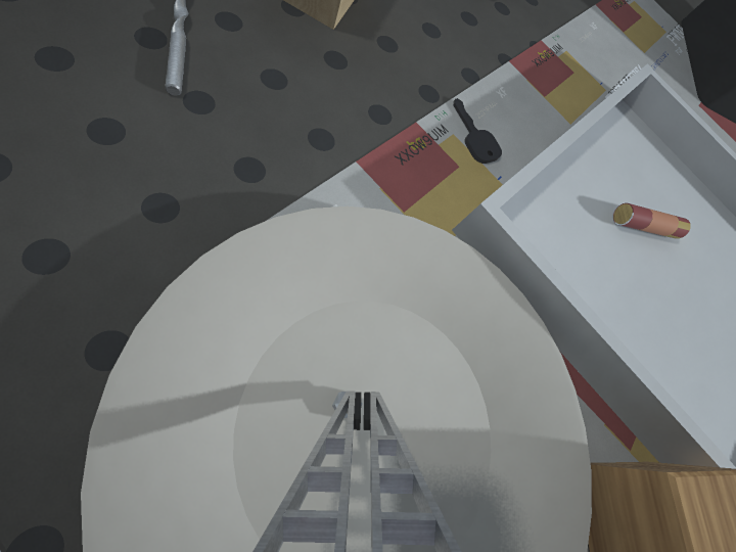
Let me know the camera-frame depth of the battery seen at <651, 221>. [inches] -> 9 in from the camera.
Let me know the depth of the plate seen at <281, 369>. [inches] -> 6 in from the camera.
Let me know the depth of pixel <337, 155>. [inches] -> 8 in from the camera.
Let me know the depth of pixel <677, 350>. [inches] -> 9 in from the camera.
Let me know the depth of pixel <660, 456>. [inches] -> 8 in from the camera.
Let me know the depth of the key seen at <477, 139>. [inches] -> 9 in from the camera.
